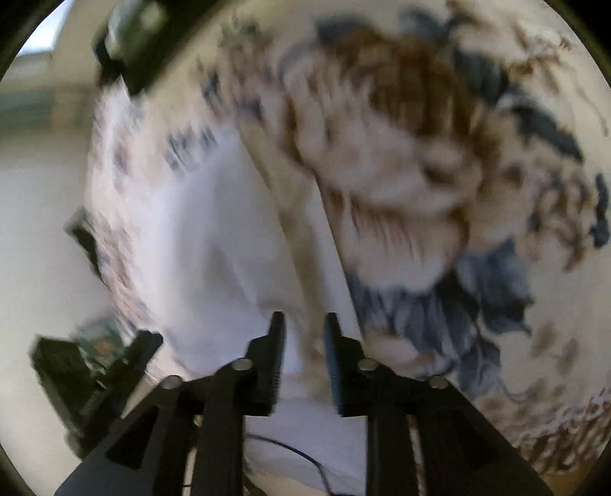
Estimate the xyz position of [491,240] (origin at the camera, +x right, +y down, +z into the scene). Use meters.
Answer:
(0.123, -0.012, 0.116)

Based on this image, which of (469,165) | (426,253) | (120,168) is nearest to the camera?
(469,165)

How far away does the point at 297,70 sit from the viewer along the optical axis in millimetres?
158

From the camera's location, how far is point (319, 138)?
163 mm

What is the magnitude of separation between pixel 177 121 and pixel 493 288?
41.9 centimetres

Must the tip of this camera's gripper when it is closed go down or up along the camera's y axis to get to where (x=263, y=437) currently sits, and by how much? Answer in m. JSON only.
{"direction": "down", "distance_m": 0.234}

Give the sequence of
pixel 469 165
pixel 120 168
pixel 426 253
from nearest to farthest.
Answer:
pixel 469 165 → pixel 426 253 → pixel 120 168

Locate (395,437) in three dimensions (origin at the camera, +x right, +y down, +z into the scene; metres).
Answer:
(0.022, 0.043, 0.041)

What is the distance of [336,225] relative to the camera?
172 millimetres

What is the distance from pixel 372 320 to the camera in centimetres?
17.0

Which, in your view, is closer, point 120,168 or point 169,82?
point 169,82

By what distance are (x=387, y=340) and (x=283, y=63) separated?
262 mm

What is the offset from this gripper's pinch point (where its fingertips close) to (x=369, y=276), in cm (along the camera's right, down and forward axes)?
(4.8, -2.4, 3.8)

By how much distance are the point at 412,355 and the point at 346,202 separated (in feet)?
0.419

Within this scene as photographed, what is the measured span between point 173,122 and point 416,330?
0.408 metres

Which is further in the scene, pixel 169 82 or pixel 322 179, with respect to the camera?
pixel 169 82

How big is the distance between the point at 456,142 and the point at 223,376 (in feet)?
0.577

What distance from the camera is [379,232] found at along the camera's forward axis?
15.9 cm

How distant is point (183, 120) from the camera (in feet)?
0.862

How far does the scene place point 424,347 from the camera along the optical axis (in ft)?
0.500

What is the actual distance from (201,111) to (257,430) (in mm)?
461

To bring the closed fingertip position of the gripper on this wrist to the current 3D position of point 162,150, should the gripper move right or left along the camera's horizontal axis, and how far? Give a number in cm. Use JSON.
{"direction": "left", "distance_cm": 22.5}

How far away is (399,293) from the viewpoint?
0.520 ft

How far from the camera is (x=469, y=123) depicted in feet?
0.343

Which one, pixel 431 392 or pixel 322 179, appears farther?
pixel 322 179

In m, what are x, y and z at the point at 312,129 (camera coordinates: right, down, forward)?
(0.008, -0.102, 0.163)

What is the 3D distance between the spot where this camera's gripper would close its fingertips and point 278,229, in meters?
0.085
